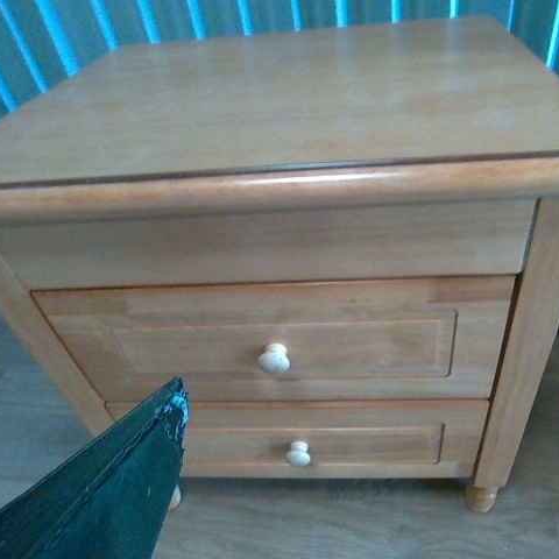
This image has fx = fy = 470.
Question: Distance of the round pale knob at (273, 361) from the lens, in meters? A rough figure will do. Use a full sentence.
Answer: The round pale knob at (273, 361) is at a depth of 0.37 meters.

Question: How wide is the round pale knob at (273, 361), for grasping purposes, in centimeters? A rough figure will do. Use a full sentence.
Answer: From the image, the width of the round pale knob at (273, 361) is estimated at 2 centimeters.

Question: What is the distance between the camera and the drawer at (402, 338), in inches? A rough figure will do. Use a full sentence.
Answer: The drawer at (402, 338) sits 15 inches from the camera.

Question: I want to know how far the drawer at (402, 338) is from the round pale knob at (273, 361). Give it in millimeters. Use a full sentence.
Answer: Taking depth into account, the drawer at (402, 338) and the round pale knob at (273, 361) are 105 millimeters apart.

